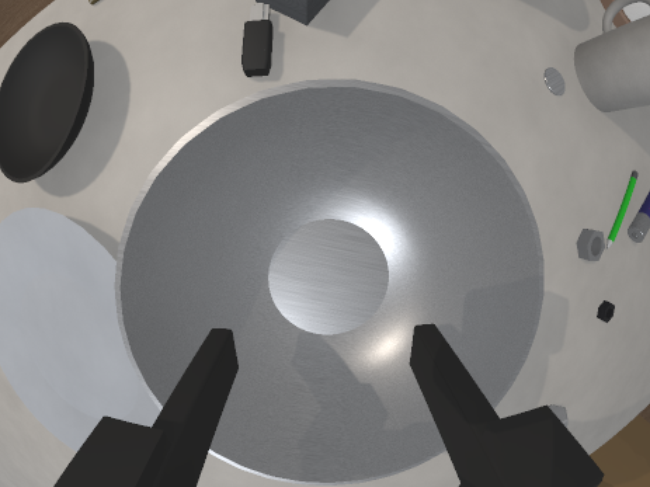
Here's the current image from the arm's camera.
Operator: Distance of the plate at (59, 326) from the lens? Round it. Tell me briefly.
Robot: 18 cm, roughly.
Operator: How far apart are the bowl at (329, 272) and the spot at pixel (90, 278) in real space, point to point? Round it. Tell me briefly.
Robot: Best guess: 17 cm.
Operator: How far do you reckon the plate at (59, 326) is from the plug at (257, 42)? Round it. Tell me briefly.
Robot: Around 27 cm.
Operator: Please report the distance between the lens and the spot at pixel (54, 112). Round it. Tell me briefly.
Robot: 15 cm from the camera.
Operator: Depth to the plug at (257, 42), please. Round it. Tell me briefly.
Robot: Around 15 cm.
